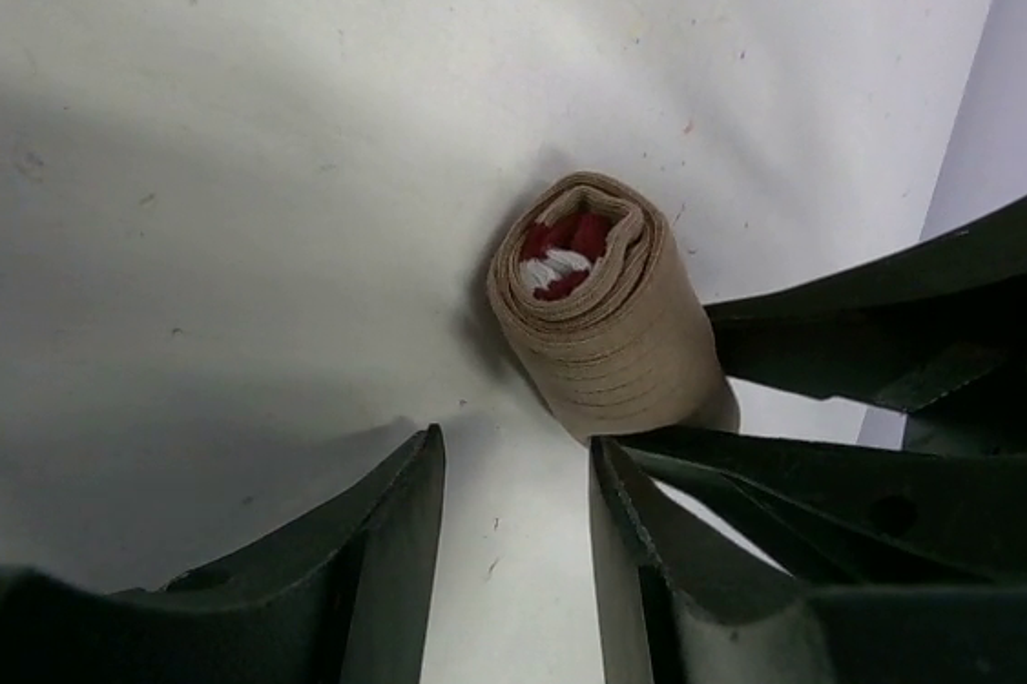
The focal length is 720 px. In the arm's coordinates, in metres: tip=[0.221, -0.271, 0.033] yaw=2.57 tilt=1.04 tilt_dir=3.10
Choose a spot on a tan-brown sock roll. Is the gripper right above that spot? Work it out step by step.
Tan-brown sock roll: at (621, 352)
Where the gripper would land: (435, 416)
Offset right in the picture ≈ 0.016 m
Offset up in the picture ≈ 0.020 m
Picture right, in the arm's axes = (cos(yaw), sin(yaw)) = (cos(2.57), sin(2.57)) = (-0.841, 0.541)
Picture up, in the arm's axes = (-sin(yaw), cos(yaw)) = (-0.541, -0.841)
Move = offset right * picture right + offset up * picture up = 0.016 * (-0.841, 0.541) + 0.020 * (-0.541, -0.841) = (-0.024, -0.008) m
Goal = tip + move = (0.221, -0.271) + (-0.024, -0.008) = (0.197, -0.279) m
Length of the move = sqrt((-0.024)^2 + (-0.008)^2) = 0.025 m
Lined up (within 0.02 m)? 0.025 >= 0.02, so no
